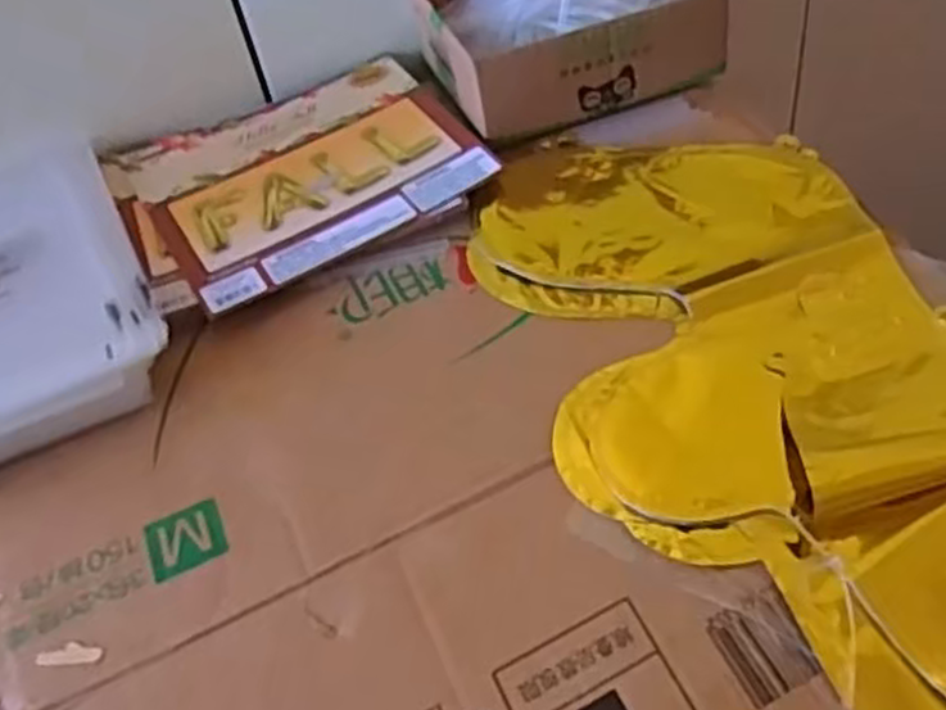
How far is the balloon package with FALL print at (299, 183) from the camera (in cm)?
62.4
